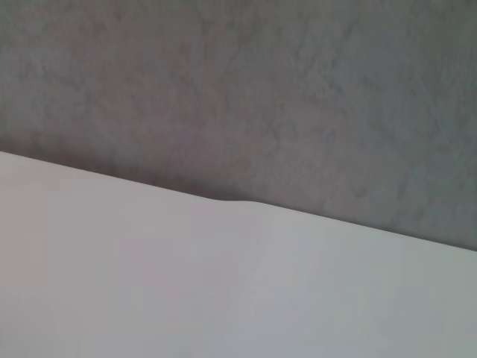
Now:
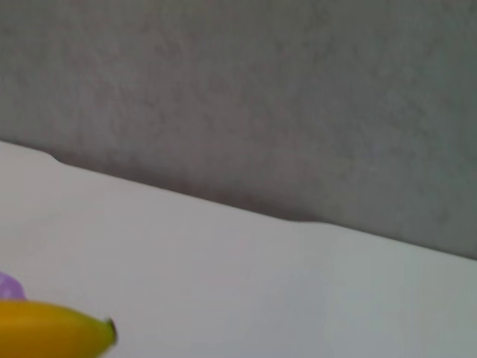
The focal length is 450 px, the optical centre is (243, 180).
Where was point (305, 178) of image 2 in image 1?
[233, 157]
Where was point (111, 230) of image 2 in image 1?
[31, 209]
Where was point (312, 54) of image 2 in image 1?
[235, 34]
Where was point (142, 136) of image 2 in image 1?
[68, 116]
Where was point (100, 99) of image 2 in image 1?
[22, 78]
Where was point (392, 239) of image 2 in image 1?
[315, 214]
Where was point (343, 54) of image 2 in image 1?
[264, 34]
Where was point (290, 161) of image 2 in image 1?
[218, 141]
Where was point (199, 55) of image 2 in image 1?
[123, 34]
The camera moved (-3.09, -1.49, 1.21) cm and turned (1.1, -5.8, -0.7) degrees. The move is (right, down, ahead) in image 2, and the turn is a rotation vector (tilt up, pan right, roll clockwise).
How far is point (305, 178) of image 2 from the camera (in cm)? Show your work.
In image 1: (233, 157)
Lens distortion: small
Without the rotation = (233, 157) rotated by (-1.1, 5.8, 0.7) degrees = (279, 166)
Disparity in x = 279 - 305 = -26 px
Pixels from centre = 279 - 243 = 36 px
Depth = (focal length * move right - pixels from centre * move ahead) / disparity = (450 * (-3.09) - 36 * 1.21) / (-26) = (-1390.5 - 43.56) / (-26) = -1434.06 / (-26) = 55.2 cm
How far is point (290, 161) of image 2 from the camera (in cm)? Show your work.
In image 1: (218, 141)
Lens distortion: small
Without the rotation = (218, 141) rotated by (-1.1, 5.8, 0.7) degrees = (264, 150)
Disparity in x = 264 - 290 = -26 px
Pixels from centre = 264 - 243 = 21 px
Depth = (focal length * move right - pixels from centre * move ahead) / disparity = (450 * (-3.09) - 21 * 1.21) / (-26) = (-1390.5 - 25.41) / (-26) = -1415.91 / (-26) = 54.5 cm
